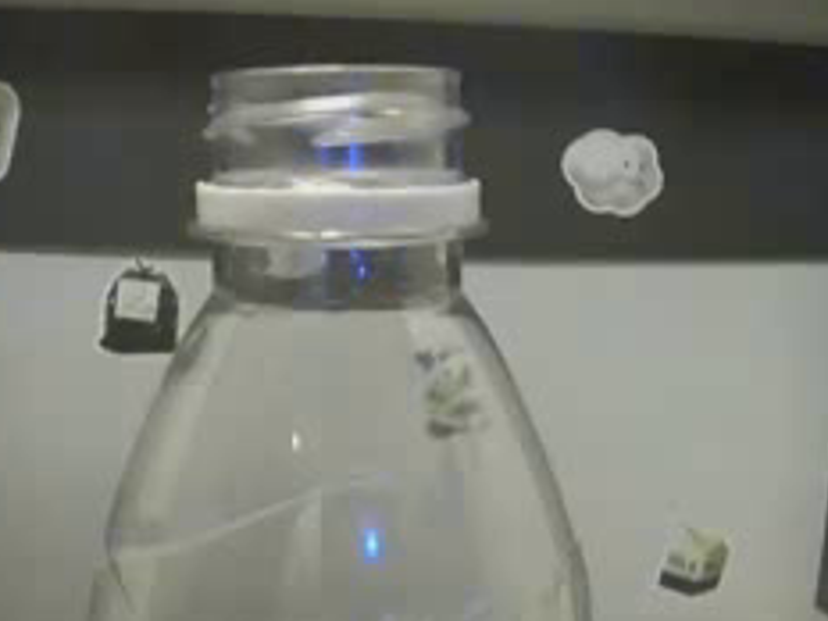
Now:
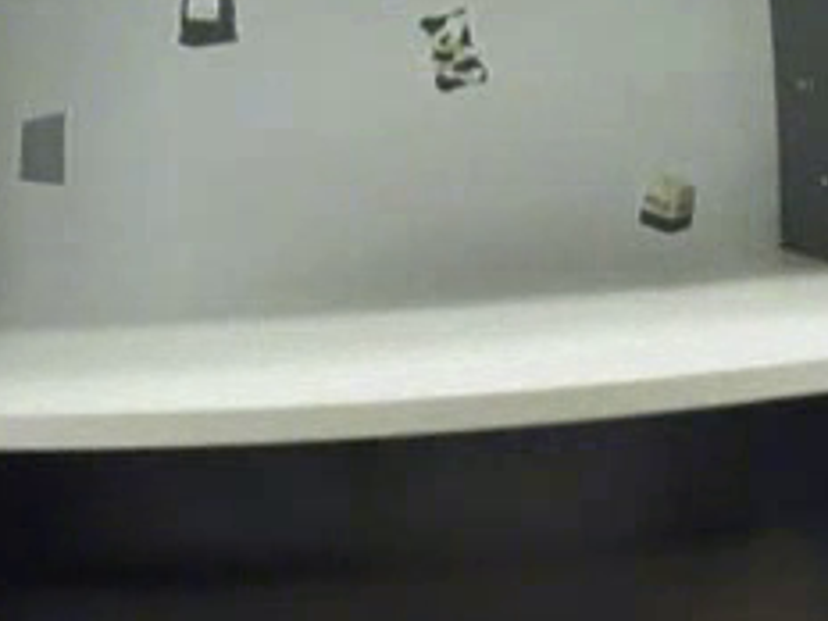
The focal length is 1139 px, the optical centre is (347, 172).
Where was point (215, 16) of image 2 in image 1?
[152, 315]
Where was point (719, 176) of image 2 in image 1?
[756, 532]
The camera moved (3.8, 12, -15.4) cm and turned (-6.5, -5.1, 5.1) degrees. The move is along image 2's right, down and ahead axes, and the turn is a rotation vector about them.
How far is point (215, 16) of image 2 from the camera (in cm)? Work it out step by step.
In image 1: (152, 315)
Lens distortion: too large to triangulate
Depth ≈ 63.6 cm
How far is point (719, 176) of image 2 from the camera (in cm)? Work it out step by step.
In image 1: (756, 532)
Lens distortion: too large to triangulate
Depth ≈ 66.2 cm
